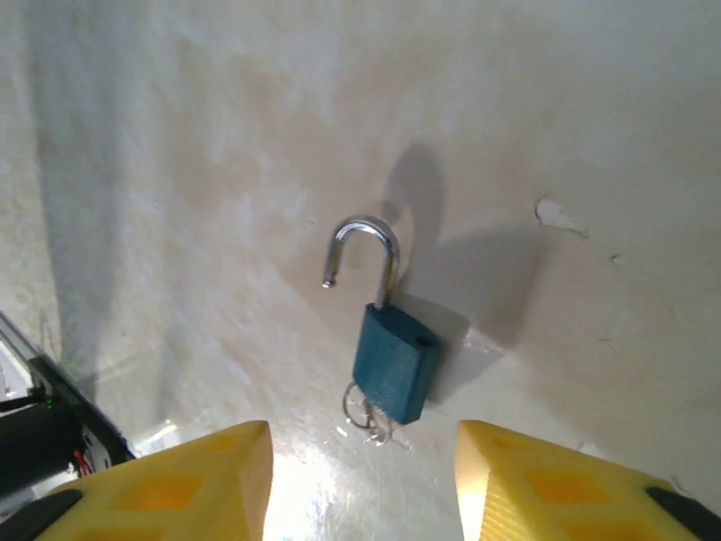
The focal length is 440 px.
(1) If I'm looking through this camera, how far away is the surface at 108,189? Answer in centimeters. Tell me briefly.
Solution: 24.0 cm.
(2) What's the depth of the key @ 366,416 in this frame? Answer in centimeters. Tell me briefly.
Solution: Close to 14.3 cm.
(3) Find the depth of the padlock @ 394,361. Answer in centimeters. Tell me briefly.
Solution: The camera is 11.5 cm from the padlock @ 394,361.
